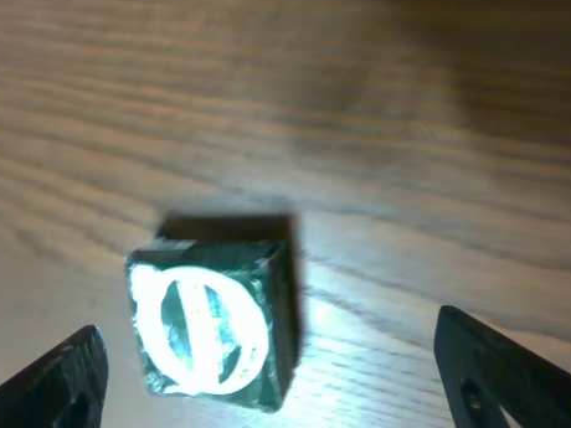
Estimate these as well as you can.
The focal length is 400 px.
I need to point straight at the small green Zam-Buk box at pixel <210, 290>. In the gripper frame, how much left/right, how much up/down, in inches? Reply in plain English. In the gripper's own frame, pointing the fingers straight at the small green Zam-Buk box at pixel <210, 290> calls for a shift of 0.7 inches left and 0.8 inches down.
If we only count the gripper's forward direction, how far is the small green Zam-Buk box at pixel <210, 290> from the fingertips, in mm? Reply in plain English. The along-axis distance from the fingertips to the small green Zam-Buk box at pixel <210, 290> works out to 51 millimetres.
